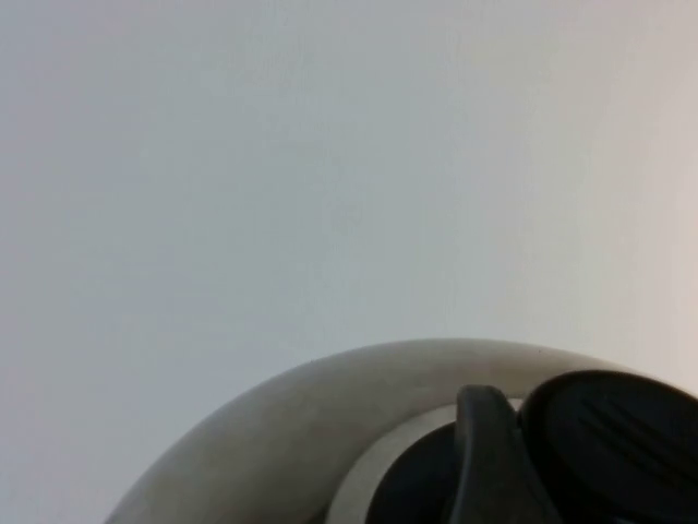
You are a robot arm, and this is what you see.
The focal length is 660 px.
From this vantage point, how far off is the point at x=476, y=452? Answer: 0.088 m
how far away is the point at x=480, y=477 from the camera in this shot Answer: 0.082 m
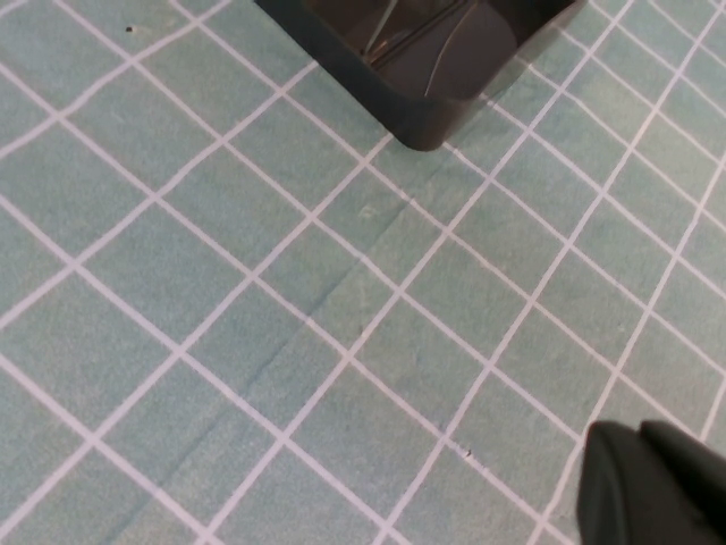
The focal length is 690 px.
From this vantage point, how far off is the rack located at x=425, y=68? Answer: 0.348 m
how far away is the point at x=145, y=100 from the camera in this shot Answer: 0.282 m
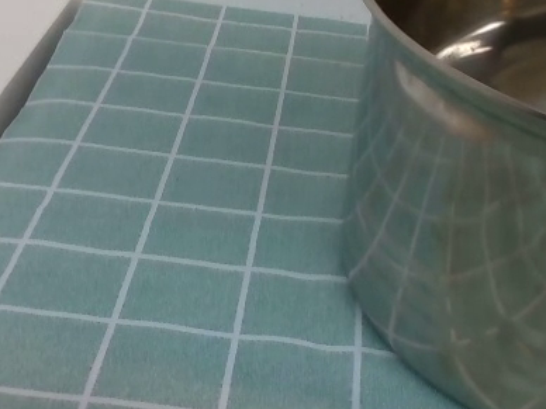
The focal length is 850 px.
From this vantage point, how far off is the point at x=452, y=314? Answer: 0.303 m
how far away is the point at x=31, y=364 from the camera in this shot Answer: 0.332 m
